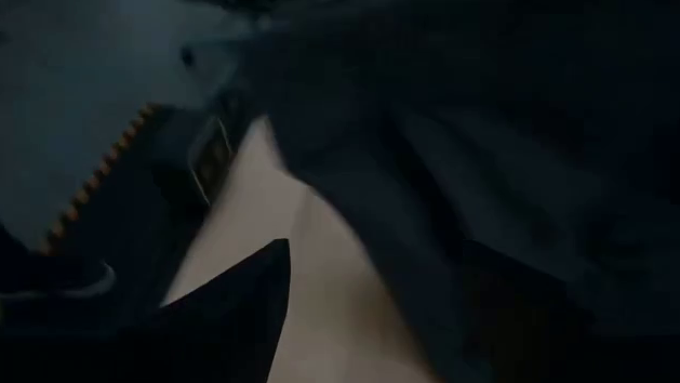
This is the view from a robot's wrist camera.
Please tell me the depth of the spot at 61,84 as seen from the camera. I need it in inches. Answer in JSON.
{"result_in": 57.1}
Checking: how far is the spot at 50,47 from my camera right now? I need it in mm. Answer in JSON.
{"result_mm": 1586}
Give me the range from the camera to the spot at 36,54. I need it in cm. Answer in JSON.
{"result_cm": 154.4}
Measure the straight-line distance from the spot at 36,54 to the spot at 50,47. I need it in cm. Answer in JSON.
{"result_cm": 7.1}
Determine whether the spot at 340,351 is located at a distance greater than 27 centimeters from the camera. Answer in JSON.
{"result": false}
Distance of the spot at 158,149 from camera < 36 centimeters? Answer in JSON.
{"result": true}
